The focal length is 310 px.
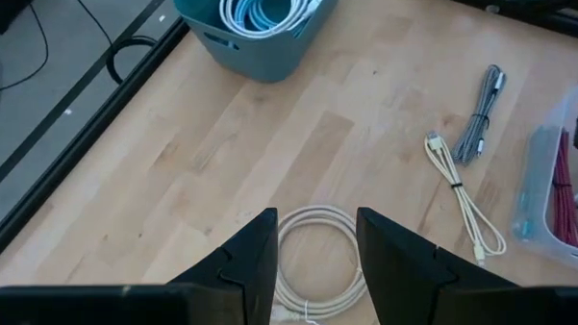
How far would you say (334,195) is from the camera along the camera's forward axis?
0.428 meters

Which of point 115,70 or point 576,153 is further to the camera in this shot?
point 115,70

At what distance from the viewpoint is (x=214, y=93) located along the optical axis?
0.511 metres

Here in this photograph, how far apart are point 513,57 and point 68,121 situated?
1882 mm

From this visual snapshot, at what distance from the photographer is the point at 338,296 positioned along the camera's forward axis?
0.379m

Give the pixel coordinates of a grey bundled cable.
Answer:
(482,123)

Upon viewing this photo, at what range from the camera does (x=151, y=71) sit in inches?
21.16

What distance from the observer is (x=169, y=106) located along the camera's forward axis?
511 millimetres

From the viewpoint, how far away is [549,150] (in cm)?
40.0

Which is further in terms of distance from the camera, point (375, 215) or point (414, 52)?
point (414, 52)

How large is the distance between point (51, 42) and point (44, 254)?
1.945m

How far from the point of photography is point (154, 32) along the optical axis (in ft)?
5.829

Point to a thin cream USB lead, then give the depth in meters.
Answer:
[463,193], 0.409 meters

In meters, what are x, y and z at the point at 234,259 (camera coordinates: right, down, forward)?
(-0.012, 0.021, 0.068)

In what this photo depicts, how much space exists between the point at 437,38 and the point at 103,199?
58.1 cm

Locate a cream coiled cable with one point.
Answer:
[318,252]

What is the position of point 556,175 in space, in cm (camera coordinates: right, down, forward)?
(34.0, 1.7, 39.4)

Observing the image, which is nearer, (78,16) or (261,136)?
(261,136)

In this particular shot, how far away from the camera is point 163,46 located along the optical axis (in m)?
0.541

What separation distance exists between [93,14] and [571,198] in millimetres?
2360
